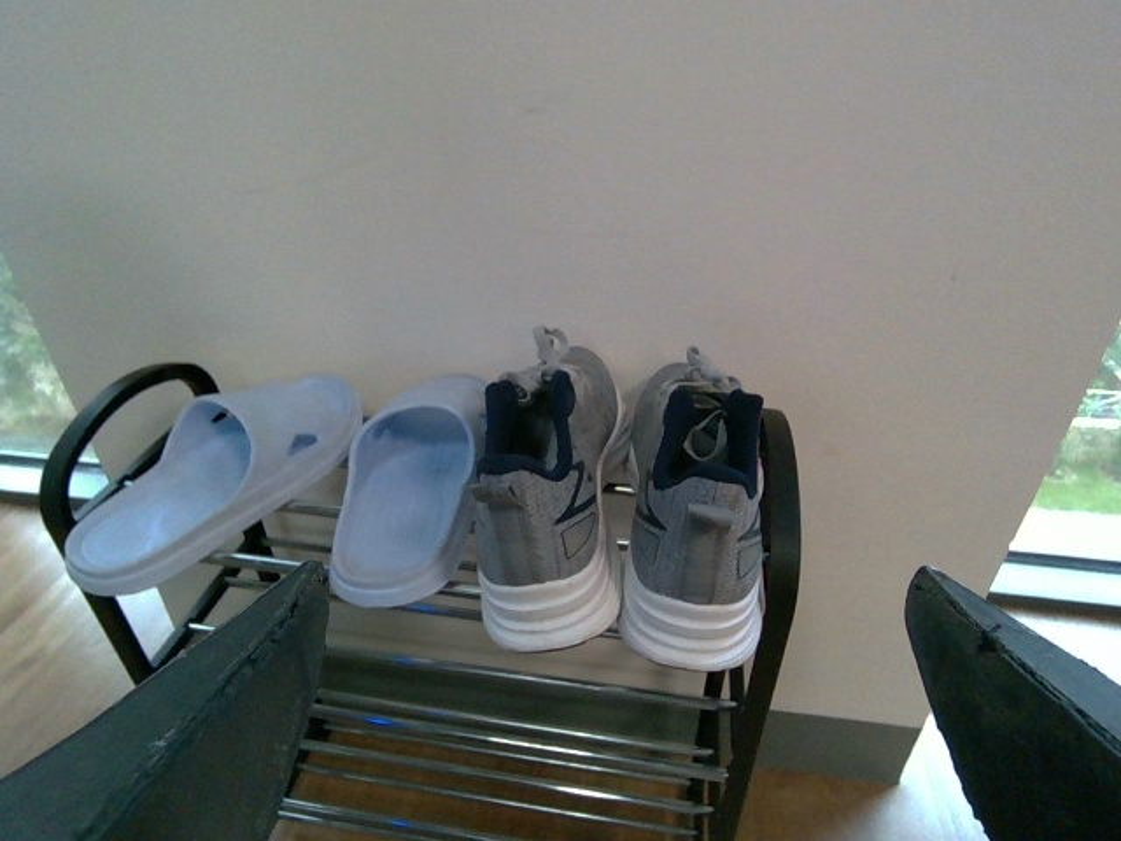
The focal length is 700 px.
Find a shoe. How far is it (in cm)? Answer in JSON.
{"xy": [690, 614], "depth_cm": 38.4}
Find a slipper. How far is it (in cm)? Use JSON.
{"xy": [282, 447], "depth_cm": 51.0}
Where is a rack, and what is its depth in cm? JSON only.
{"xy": [387, 780], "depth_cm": 81.8}
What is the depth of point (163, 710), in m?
0.07
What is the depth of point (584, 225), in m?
0.53
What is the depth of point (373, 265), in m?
0.57
